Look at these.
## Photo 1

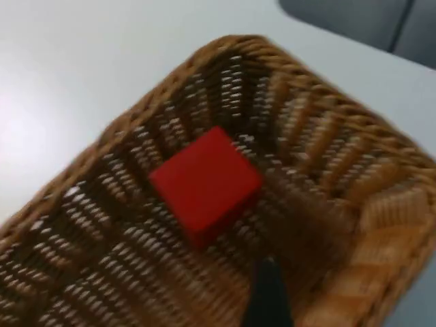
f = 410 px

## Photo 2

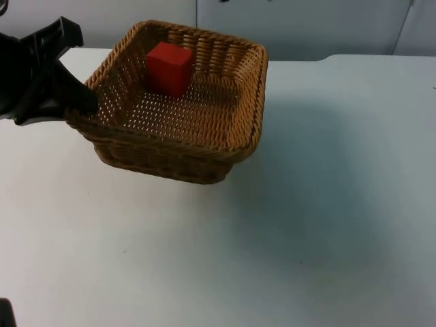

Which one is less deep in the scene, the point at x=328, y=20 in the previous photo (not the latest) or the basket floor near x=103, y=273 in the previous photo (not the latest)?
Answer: the basket floor near x=103, y=273 in the previous photo (not the latest)
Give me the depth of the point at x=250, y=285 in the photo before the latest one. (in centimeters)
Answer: 33.4 centimeters
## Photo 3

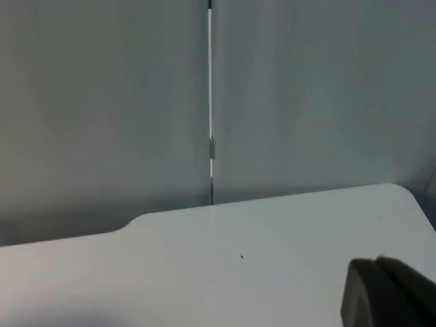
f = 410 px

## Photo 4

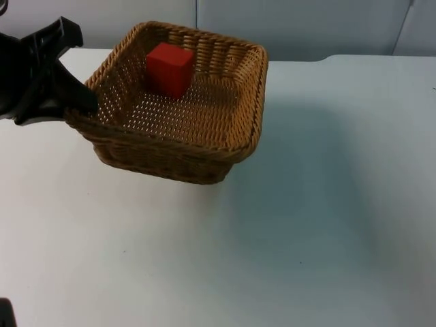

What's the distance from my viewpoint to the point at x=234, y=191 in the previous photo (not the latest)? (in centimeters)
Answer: 75.6 centimeters
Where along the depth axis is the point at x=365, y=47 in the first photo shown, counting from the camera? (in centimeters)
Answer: 41.2 centimeters
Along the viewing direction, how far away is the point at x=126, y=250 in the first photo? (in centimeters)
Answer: 35.0 centimeters
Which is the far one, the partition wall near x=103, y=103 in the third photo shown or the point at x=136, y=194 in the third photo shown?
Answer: the point at x=136, y=194 in the third photo shown
